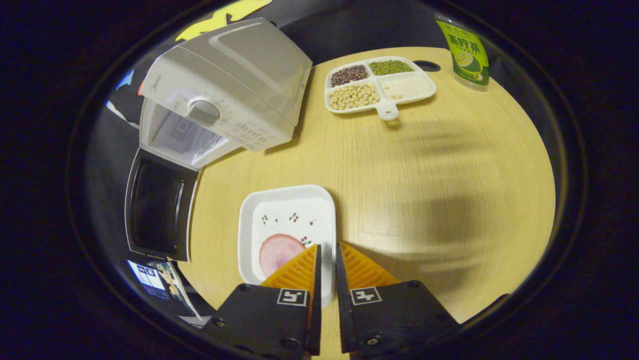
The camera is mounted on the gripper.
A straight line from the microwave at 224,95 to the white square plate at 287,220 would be 17.4 centimetres long.
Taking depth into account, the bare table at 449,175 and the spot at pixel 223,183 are 38.3 centimetres apart.
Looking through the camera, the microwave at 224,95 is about 11.3 centimetres away.
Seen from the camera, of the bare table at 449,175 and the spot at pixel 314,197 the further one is the spot at pixel 314,197.
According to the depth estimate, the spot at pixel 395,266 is 11.5 centimetres from the camera.
